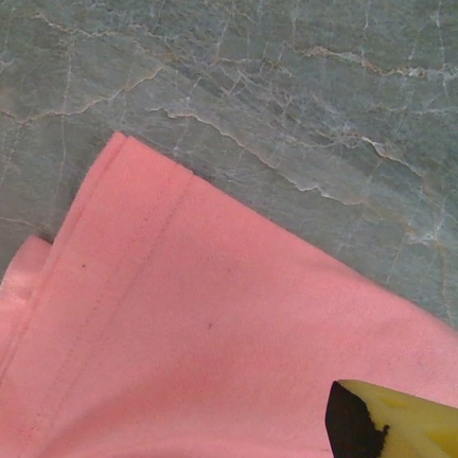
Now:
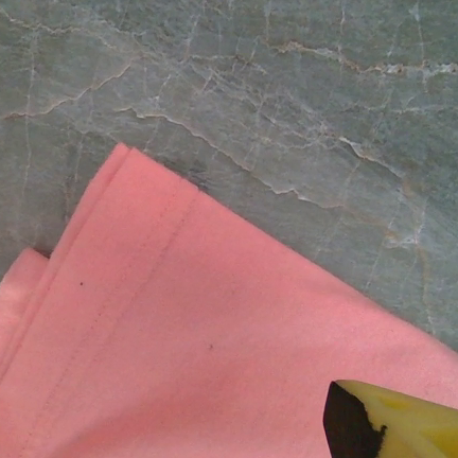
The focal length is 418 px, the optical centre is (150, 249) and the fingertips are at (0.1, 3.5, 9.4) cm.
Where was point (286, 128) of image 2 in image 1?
[311, 128]
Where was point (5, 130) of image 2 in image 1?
[42, 129]
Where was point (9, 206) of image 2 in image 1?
[43, 200]
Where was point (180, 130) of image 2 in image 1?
[209, 130]
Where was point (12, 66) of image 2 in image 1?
[50, 67]
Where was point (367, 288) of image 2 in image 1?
[387, 283]
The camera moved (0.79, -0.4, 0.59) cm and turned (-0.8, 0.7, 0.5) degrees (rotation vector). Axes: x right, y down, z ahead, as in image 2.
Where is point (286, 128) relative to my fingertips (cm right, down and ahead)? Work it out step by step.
In image 1: (311, 128)
Lens distortion: small
Corrected for the turn = (311, 128) rotated by (0.8, -0.7, -0.5) degrees = (305, 121)
Disparity in x = 305 - 286 = 19 px
Pixels from centre = 305 - 150 = 155 px
Depth = (focal length * move right - pixels from centre * move ahead) / disparity = (418 * 0.79 - 155 * 0.59) / 19 = (330.22 - 91.45) / 19 = 238.77 / 19 = 12.6 cm
Right of the camera = (x - centre x) * depth / focal length = (286 - 150) * 12.6 / 418 = 4.1 cm
Down from the camera = (y - centre y) * depth / focal length = (128 - 249) * 12.6 / 418 = -3.6 cm
Offset = (right, down, depth) - fingertips = (4.1, -3.6, 12.6) - (0.1, 3.5, 9.4) = (4.0, -7.1, 3.2) cm
Between the fingers? no
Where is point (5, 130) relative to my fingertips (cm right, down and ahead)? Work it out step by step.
In image 1: (42, 129)
Lens distortion: small
Corrected for the turn = (42, 129) rotated by (0.8, -0.7, -0.5) degrees = (35, 123)
Disparity in x = 35 - 5 = 30 px
Pixels from centre = 35 - 150 = -115 px
Depth = (focal length * move right - pixels from centre * move ahead) / disparity = (418 * 0.79 - (-115) * 0.59) / 30 = (330.22 - (-67.85)) / 30 = 398.07 / 30 = 13.3 cm
Right of the camera = (x - centre x) * depth / focal length = (5 - 150) * 13.3 / 418 = -4.6 cm
Down from the camera = (y - centre y) * depth / focal length = (130 - 249) * 13.3 / 418 = -3.8 cm
Offset = (right, down, depth) - fingertips = (-4.6, -3.8, 13.3) - (0.1, 3.5, 9.4) = (-4.7, -7.3, 3.9) cm
Between the fingers? no
